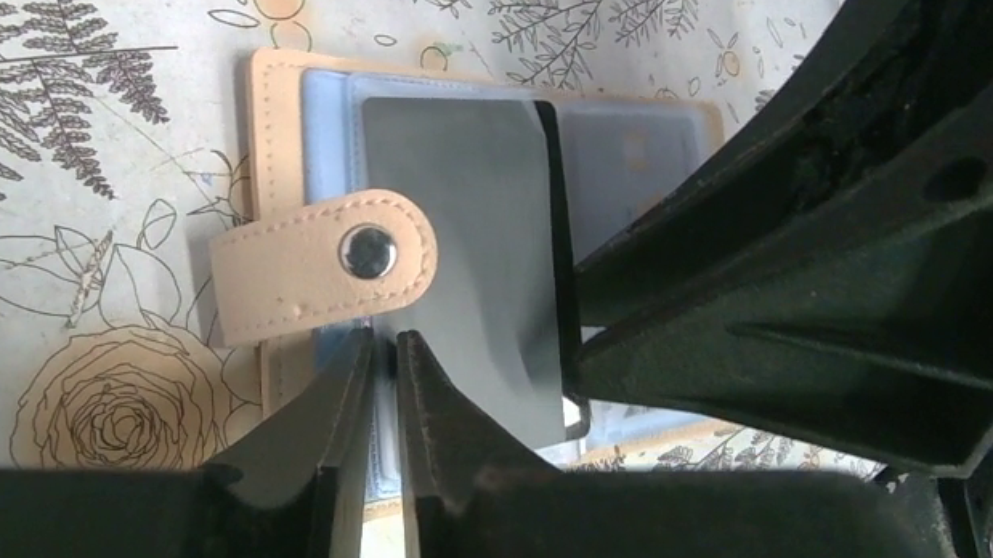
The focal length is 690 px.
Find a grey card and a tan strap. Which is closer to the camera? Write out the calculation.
Grey card: at (456, 151), depth ~ 16.8 cm
Tan strap: at (286, 291), depth ~ 13.6 cm
Compare the depths: 13.6 < 16.8
Closer to the camera: tan strap
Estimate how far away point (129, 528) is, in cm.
3.2
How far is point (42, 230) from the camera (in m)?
0.127
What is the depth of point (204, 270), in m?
0.142
